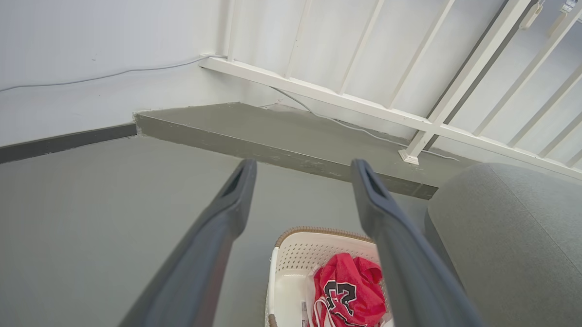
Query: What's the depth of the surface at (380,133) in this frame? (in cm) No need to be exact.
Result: It's 111 centimetres away.
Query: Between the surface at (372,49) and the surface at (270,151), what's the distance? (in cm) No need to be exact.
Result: Just about 60 centimetres.
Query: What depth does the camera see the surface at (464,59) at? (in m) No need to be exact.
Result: The camera is 0.97 metres from the surface at (464,59).
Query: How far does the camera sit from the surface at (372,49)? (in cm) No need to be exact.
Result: I'd estimate 95 centimetres.
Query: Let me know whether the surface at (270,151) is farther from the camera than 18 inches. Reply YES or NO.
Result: YES.
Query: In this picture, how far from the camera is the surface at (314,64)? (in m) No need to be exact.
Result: 0.99 metres or so.
